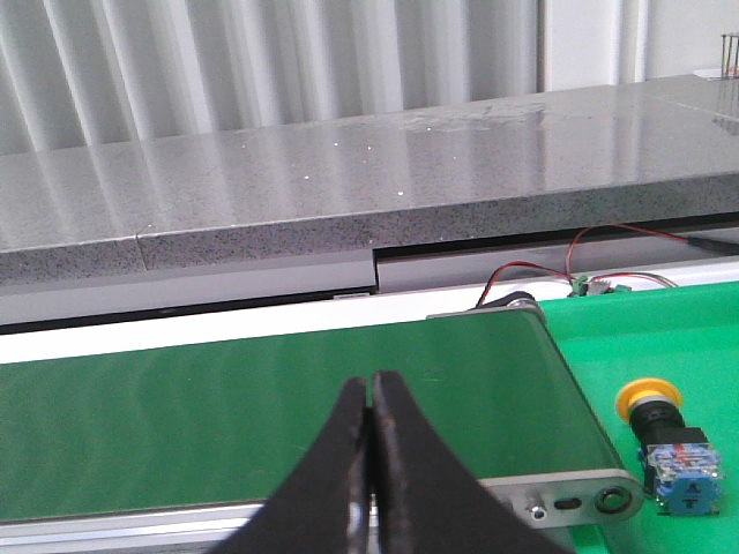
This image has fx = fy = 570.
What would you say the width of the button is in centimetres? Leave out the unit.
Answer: 3.7
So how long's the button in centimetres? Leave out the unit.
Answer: 8.2
